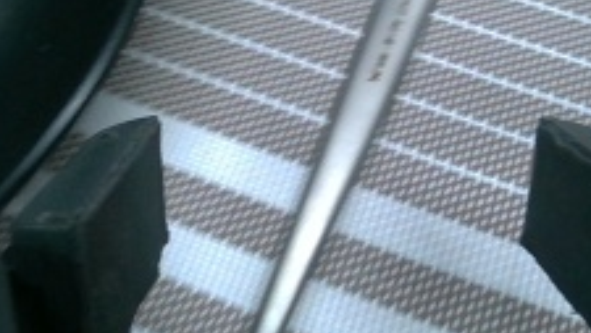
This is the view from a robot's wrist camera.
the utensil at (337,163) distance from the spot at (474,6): 0.057 m
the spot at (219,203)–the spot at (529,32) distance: 0.088 m
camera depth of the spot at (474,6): 0.144 m
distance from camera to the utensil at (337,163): 0.130 m
